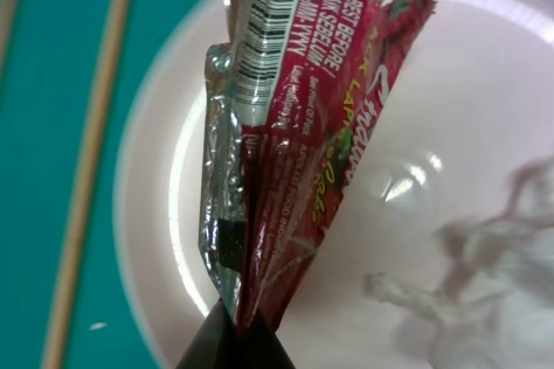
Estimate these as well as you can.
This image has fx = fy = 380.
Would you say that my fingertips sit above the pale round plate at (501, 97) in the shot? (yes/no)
No.
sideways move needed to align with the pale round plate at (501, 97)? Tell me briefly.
Taken left-right from the claw, the pale round plate at (501, 97) is located 86 millimetres right.
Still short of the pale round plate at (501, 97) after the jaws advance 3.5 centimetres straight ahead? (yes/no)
yes
